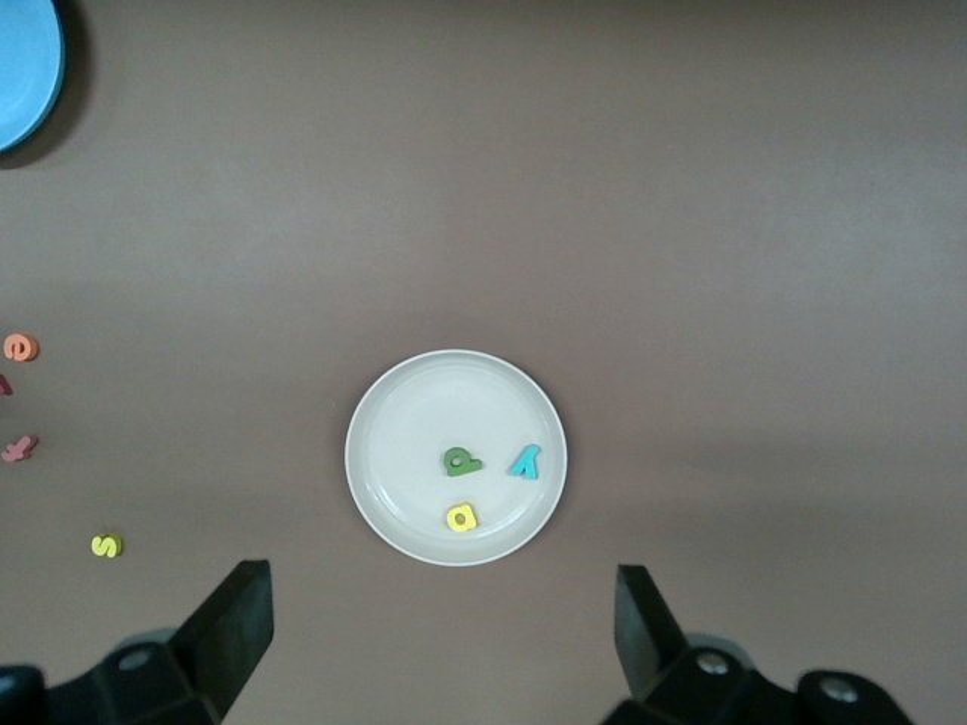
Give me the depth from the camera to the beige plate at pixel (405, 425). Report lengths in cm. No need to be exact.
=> ~54 cm
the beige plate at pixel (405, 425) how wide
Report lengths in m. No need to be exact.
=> ~0.20 m
